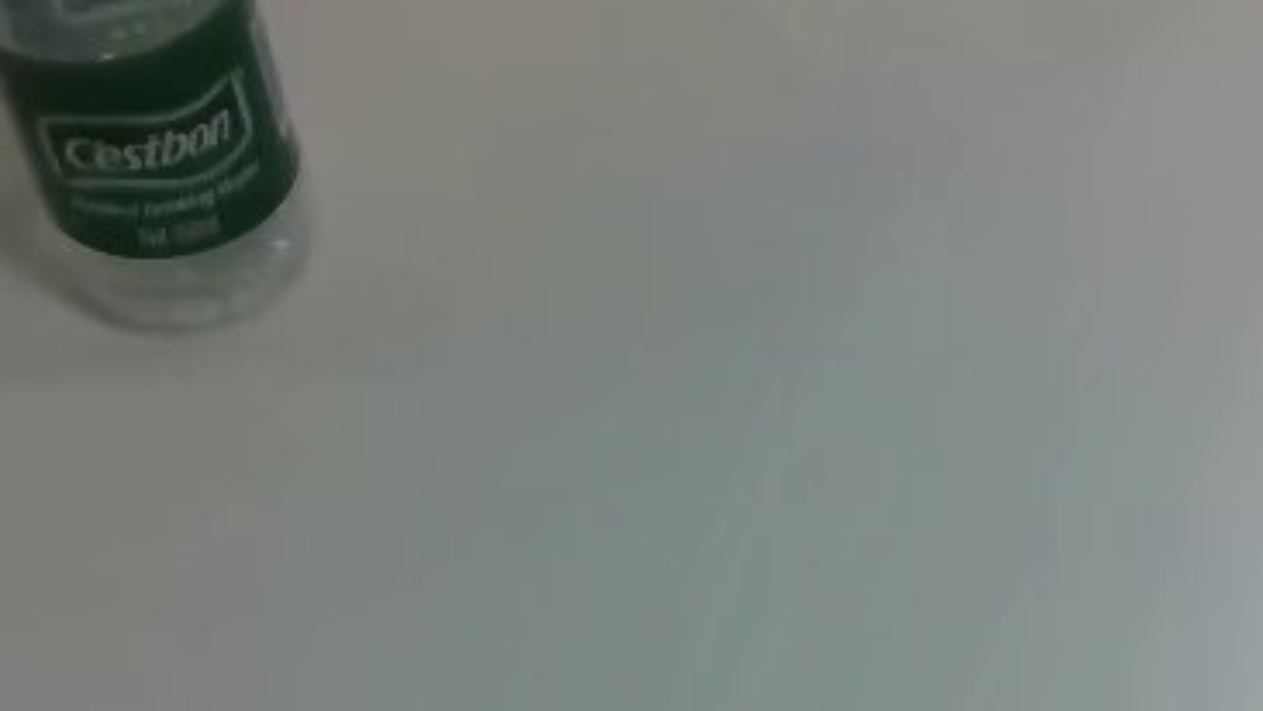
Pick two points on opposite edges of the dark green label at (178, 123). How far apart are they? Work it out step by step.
Real size ≈ 5.0 cm
Edge pixels: (37, 165), (278, 94)
Apparent size = √((278 - 37)² + (165 - 94)²) = 251 px
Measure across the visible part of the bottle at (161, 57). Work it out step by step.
Real size ≈ 5.2 cm
Edge pixels: (5, 99), (262, 31)
Apparent size = √((262 - 5)² + (99 - 31)²) = 266 px
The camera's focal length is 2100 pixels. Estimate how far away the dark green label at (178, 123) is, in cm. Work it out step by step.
Depth = focal length × real size / apparent size = 2100 × 5.0 / 251 = 41.8 cm
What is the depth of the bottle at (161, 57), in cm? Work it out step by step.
Depth = focal length × real size / apparent size = 2100 × 5.2 / 266 = 41.1 cm
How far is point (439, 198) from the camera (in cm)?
48.4
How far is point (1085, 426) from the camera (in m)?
0.45
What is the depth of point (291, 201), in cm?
45.8
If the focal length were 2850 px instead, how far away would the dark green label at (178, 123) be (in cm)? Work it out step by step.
Depth = focal length × real size / apparent size = 2850 × 5.0 / 251 = 56.8 cm
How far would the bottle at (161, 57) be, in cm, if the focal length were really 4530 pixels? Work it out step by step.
Depth = focal length × real size / apparent size = 4530 × 5.2 / 266 = 88.6 cm
